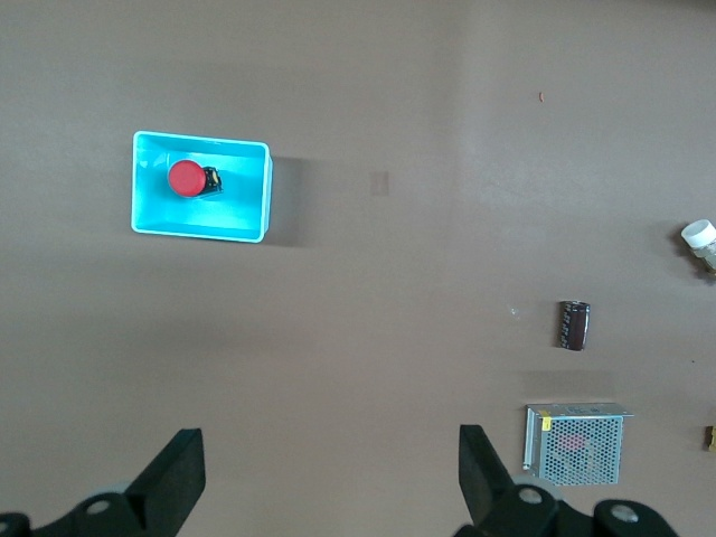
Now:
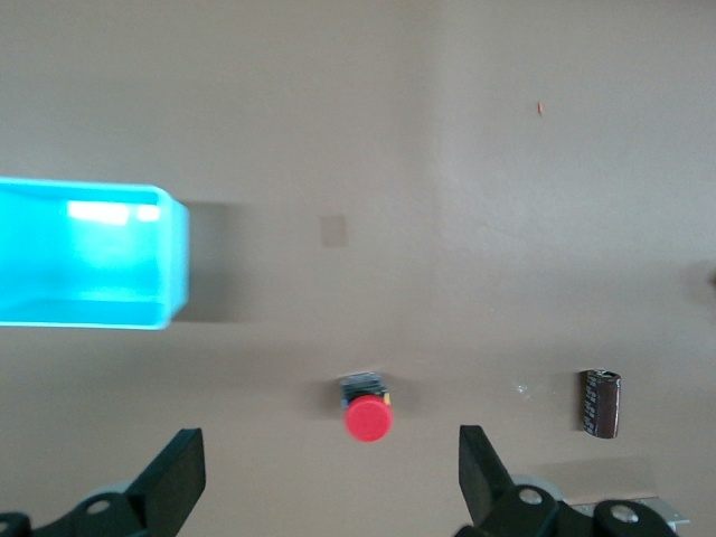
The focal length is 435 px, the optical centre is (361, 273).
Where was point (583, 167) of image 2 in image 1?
[572, 143]
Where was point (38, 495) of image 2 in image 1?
[160, 361]
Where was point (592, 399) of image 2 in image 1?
[567, 322]
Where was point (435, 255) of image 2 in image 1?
[453, 205]
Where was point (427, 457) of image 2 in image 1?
[439, 357]
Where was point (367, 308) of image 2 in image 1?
[400, 241]
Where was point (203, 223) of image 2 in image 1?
[284, 172]
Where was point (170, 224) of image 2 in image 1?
[266, 170]
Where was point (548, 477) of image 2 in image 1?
[530, 380]
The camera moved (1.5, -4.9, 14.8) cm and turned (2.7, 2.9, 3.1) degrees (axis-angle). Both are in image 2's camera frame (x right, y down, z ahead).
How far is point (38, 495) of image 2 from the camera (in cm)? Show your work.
Same point in image 1: (160, 361)
Lens distortion: small
Corrected for the turn = (160, 361) rotated by (-2.7, -2.9, -3.1) degrees = (136, 397)
Shift in x = 136 − 38 = 98 px
Pixels from centre = 136 − 361 = -225 px
Depth = (focal length × move right − pixels from centre × move ahead) ÷ shift = (435 × 1.5 − (-225) × 14.8) ÷ 98 = (652.5 − (-3330)) ÷ 98 = 3982.5 ÷ 98 = 40.6 cm
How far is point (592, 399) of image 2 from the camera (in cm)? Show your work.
Same point in image 1: (567, 322)
Lens distortion: small
Corrected for the turn = (567, 322) rotated by (-2.7, -2.9, -3.1) degrees = (545, 331)
Shift in y = 331 − 399 = -68 px
Pixels from centre = 331 − 273 = 58 px
Depth = (focal length × move down − pixels from centre × move ahead) ÷ shift = (435 × (-4.9) − 58 × 14.8) ÷ (-68) = (-2131.5 − 858.4) ÷ (-68) = -2989.9 ÷ (-68) = 44.0 cm
